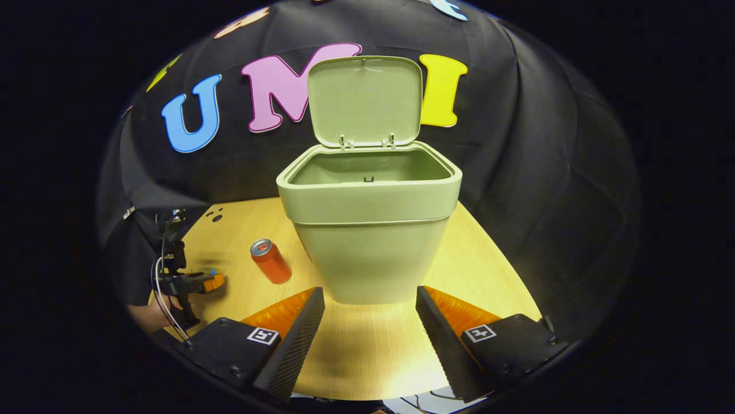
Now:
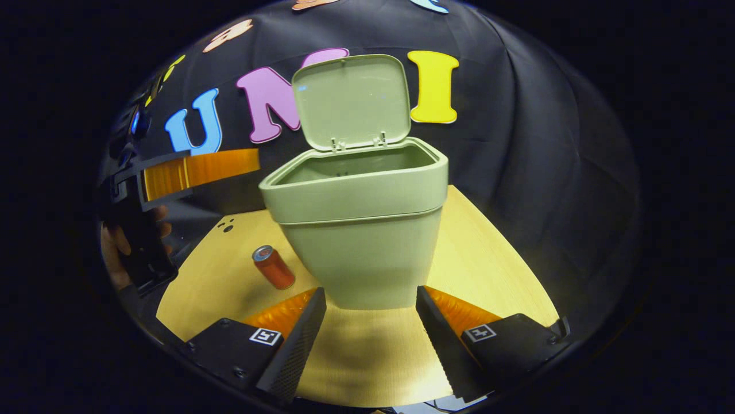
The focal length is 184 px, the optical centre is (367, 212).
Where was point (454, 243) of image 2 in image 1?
[445, 242]
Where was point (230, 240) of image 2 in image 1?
[220, 230]
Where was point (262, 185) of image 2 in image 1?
[279, 182]
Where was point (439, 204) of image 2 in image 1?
[449, 213]
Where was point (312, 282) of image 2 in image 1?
[311, 278]
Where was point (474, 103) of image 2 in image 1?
[475, 109]
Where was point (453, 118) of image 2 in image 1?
[453, 123]
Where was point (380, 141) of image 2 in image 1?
[389, 143]
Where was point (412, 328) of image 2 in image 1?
[408, 320]
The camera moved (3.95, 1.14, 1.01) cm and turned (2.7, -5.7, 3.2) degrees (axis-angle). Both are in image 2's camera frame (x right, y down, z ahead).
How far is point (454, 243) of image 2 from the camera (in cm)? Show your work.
Same point in image 1: (445, 242)
Lens distortion: too large to triangulate
Depth ≈ 41.5 cm
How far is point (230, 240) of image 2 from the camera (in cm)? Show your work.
Same point in image 1: (220, 230)
Lens distortion: too large to triangulate
Depth ≈ 56.9 cm
